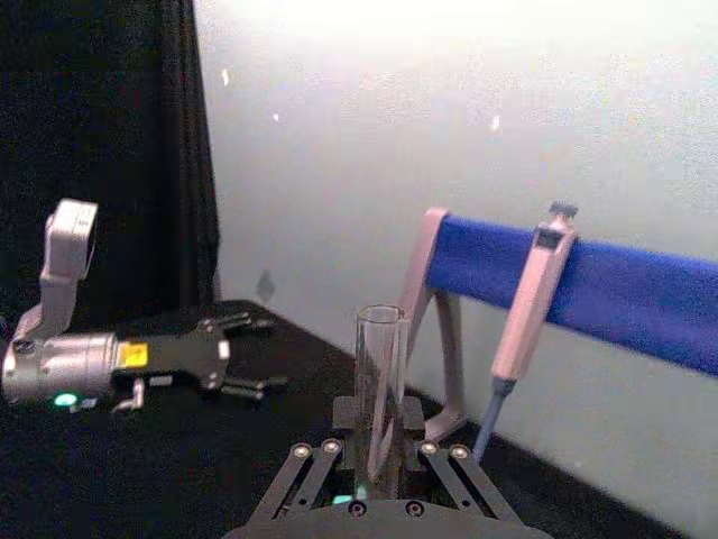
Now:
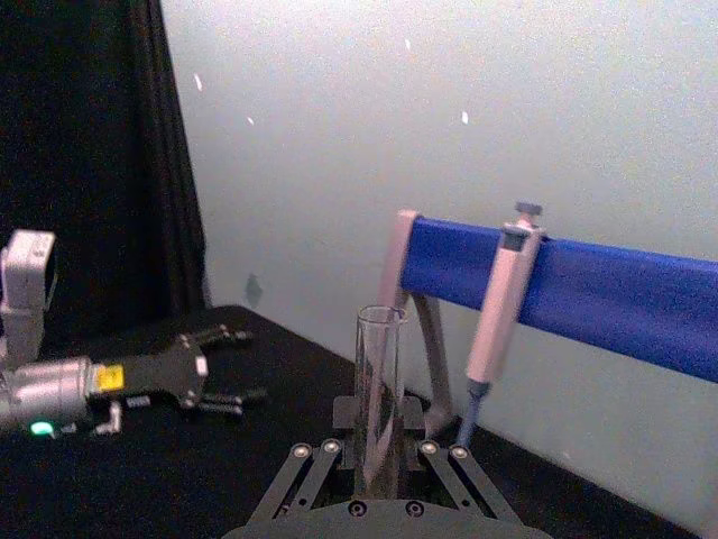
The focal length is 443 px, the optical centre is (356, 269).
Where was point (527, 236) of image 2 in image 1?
[562, 237]
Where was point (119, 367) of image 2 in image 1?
[143, 346]
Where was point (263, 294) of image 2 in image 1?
[276, 290]
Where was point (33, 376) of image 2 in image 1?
[61, 347]
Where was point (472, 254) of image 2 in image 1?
[502, 253]
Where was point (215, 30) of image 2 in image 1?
[246, 28]
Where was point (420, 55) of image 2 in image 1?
[453, 60]
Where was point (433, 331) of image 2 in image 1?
[453, 331]
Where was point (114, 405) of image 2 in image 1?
[138, 383]
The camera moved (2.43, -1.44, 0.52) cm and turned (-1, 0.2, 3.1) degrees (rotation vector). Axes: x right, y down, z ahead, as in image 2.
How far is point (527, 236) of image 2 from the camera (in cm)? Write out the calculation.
Match in image 1: (562, 237)
Lens distortion: small
Without the rotation = (562, 237) rotated by (1, -0.2, -3.1) degrees = (558, 218)
Disparity in x = 558 - 527 = 31 px
Pixels from centre = 558 - 356 = 202 px
Depth = (focal length × move right - pixels from centre × move ahead) / disparity = (443 × 2.43 - 202 × 0.52) / 31 = (1076.49 - 105.04) / 31 = 971.45 / 31 = 31.3 cm
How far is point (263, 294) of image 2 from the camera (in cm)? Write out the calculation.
Match in image 1: (276, 290)
Lens distortion: small
Without the rotation = (276, 290) rotated by (1, -0.2, -3.1) degrees = (276, 287)
Disparity in x = 276 - 263 = 13 px
Pixels from centre = 276 - 356 = -80 px
Depth = (focal length × move right - pixels from centre × move ahead) / disparity = (443 × 2.43 - (-80) × 0.52) / 13 = (1076.49 - (-41.6)) / 13 = 1118.09 / 13 = 86.0 cm
